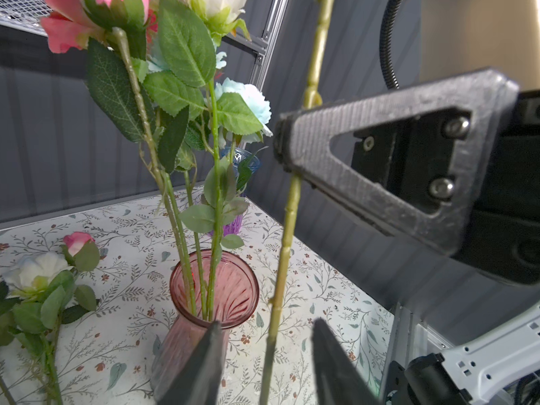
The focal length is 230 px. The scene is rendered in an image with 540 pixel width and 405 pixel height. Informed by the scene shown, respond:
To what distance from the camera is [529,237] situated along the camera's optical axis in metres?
0.08

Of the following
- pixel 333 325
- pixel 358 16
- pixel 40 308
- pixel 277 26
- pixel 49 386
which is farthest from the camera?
pixel 277 26

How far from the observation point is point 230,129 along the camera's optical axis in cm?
21.8

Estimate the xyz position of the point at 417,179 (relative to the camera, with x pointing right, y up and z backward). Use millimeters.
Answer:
(62, 9, -97)

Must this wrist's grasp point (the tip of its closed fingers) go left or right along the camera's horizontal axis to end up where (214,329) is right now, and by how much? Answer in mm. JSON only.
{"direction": "left", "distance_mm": 19}

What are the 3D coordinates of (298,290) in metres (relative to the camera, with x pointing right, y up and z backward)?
(0.073, -0.212, -0.586)

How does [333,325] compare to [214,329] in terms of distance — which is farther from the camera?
[333,325]

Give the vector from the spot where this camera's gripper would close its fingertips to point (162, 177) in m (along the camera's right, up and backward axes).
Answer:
(-0.092, 0.071, -0.102)

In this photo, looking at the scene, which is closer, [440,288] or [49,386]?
[49,386]

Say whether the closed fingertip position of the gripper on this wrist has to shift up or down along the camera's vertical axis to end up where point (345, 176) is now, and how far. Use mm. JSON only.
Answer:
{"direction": "up", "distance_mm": 59}

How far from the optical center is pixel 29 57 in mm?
374

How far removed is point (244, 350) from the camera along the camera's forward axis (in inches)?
16.52

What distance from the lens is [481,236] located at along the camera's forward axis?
0.286 ft

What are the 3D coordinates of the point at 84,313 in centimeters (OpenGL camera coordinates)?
(-30.5, -17.0, -36.7)

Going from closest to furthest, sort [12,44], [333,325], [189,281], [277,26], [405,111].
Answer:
[405,111] → [189,281] → [12,44] → [333,325] → [277,26]

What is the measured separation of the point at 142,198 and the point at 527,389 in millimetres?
1055

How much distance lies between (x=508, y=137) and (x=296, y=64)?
2.383ft

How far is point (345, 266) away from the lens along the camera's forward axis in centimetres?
76.4

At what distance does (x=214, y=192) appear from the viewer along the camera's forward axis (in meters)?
0.24

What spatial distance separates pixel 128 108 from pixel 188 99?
48 millimetres

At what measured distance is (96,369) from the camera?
1.064 ft

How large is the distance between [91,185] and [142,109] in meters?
0.52

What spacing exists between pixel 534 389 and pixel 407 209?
2.676 feet

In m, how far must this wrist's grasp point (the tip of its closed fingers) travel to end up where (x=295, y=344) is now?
0.44

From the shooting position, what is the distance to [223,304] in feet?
0.96

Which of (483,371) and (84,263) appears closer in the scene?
(483,371)

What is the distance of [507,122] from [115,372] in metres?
0.48
